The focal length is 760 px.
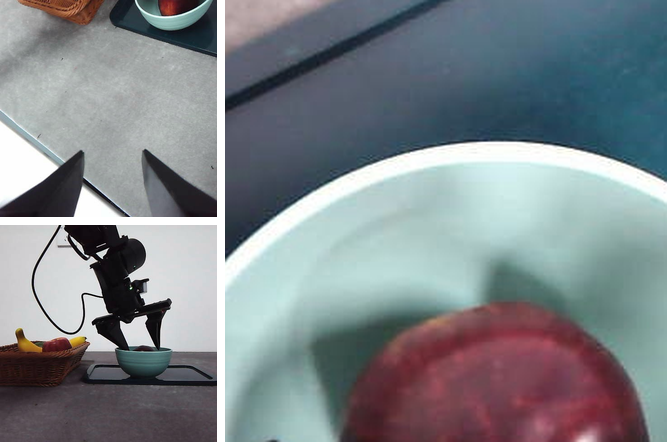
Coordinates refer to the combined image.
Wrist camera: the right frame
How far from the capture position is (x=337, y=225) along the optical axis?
5.60 inches

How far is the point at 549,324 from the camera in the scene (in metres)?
0.133

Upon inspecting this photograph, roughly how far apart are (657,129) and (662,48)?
0.073ft

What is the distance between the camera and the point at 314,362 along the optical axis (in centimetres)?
16.5

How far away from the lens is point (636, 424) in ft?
0.410

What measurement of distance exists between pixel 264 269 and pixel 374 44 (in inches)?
3.18

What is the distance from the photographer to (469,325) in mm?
132

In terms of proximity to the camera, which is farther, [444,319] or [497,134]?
[497,134]

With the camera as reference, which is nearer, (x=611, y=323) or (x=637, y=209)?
(x=637, y=209)

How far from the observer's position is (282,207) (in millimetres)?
184

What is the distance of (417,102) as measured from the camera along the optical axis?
19.3 centimetres

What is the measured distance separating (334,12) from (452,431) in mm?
118

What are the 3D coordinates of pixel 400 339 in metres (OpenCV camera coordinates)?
(-0.008, 0.021, 0.136)

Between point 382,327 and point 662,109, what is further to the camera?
point 662,109

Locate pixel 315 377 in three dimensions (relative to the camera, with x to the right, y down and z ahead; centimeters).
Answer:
(-2.8, 3.4, 16.6)

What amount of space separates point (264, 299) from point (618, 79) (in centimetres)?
11.0

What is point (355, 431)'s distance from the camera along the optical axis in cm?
12.5
